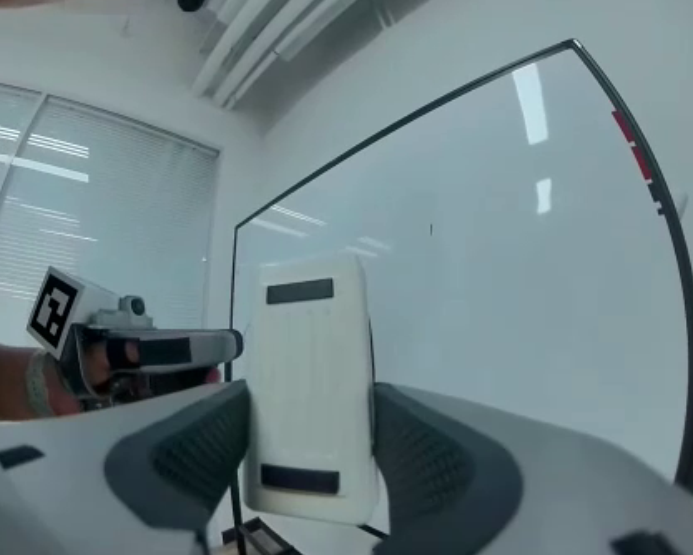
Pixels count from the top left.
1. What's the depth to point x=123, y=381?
I'd estimate 5.9 inches.
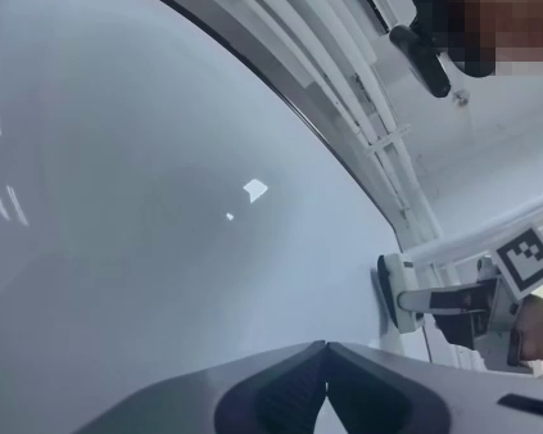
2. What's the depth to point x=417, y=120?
I'd estimate 63.6 inches.
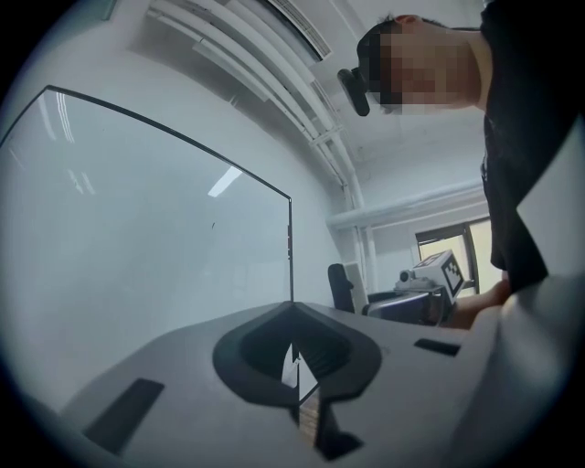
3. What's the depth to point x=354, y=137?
I'd estimate 72.5 inches.
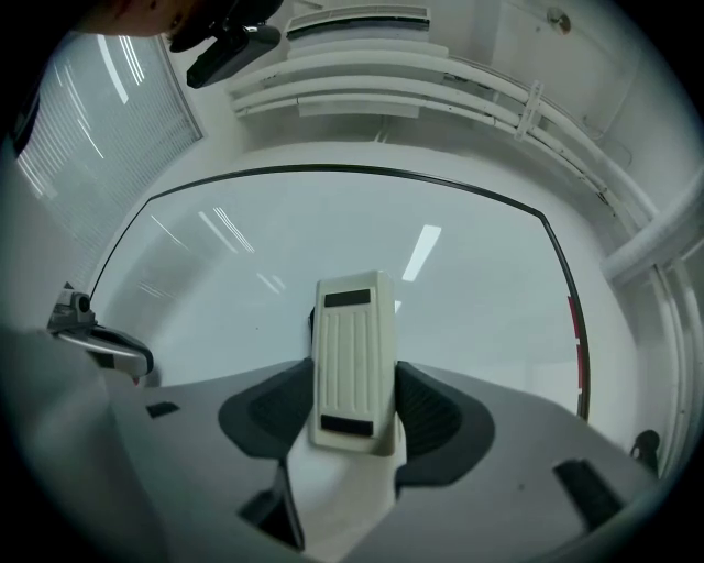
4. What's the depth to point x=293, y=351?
I'd estimate 4.7 inches.
